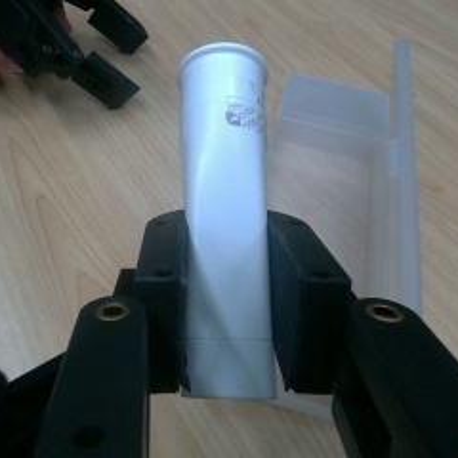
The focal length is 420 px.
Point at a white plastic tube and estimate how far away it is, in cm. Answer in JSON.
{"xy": [224, 69], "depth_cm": 12.3}
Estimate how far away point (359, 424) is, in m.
0.068
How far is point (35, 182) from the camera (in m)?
0.249
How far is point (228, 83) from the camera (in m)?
0.121
